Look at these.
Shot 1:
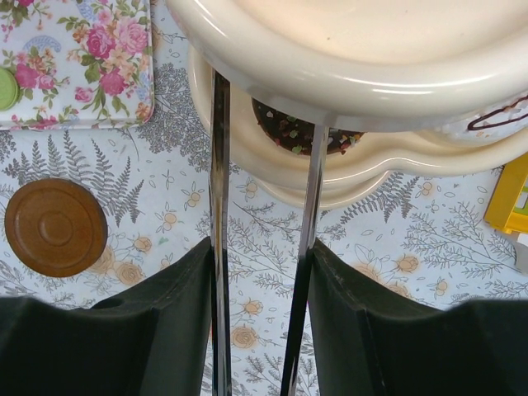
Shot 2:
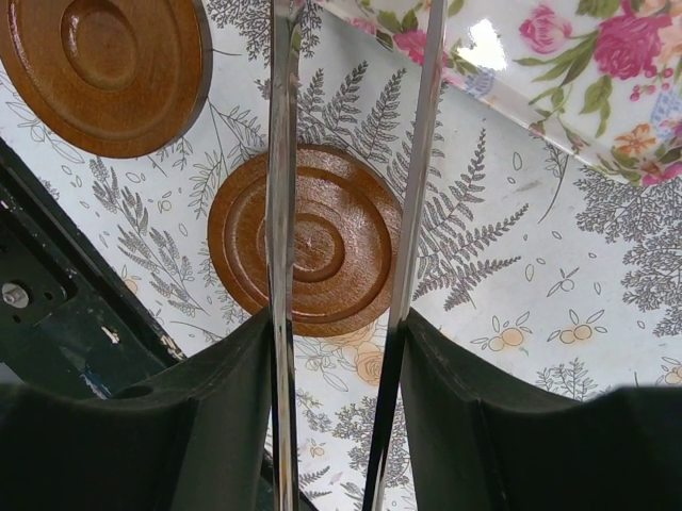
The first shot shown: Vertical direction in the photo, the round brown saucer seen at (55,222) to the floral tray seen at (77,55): up.
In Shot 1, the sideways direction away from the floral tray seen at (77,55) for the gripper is right.
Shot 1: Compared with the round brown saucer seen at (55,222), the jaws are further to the right in the image.
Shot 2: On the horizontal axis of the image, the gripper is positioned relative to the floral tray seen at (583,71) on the left.
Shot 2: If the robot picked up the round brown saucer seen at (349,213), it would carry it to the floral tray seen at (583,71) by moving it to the right in the frame.
